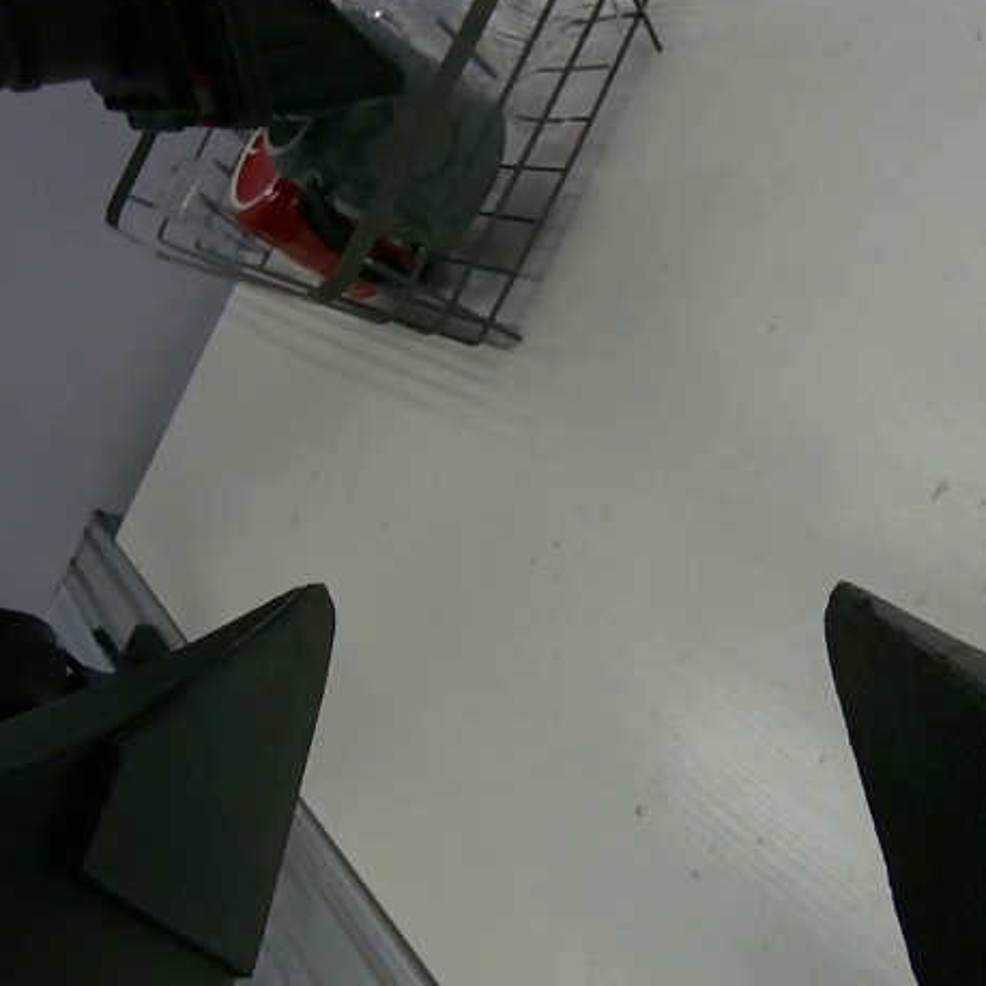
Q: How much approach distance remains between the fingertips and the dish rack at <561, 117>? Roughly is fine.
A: ~0.40 m
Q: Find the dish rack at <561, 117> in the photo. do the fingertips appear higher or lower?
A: lower
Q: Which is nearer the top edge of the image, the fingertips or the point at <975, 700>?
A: the fingertips
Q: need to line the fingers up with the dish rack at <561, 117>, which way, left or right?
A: left
